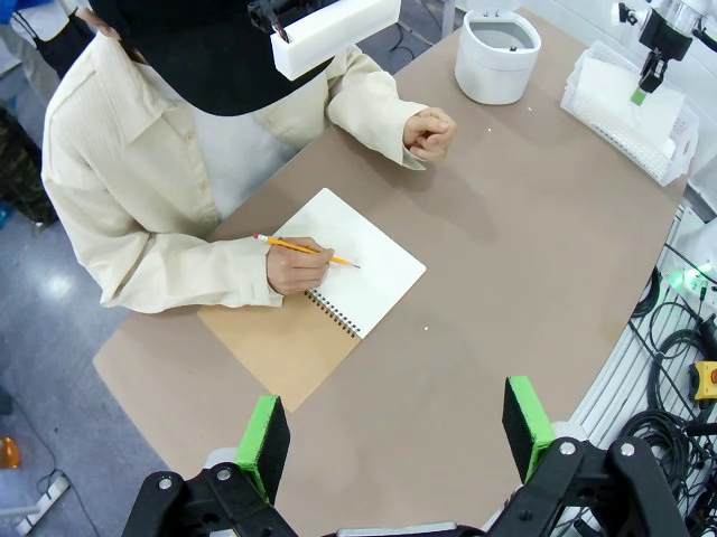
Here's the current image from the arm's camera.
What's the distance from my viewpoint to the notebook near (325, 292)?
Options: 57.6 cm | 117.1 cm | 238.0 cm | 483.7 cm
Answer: 57.6 cm
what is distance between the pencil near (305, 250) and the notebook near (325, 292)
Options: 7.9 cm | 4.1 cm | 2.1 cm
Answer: 7.9 cm
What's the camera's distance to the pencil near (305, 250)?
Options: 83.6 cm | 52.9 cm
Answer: 52.9 cm
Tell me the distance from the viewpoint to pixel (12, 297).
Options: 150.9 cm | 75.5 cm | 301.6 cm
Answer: 150.9 cm
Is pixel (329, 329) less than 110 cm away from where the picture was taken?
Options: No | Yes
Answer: Yes
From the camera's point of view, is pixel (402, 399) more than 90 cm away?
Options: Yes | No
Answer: No
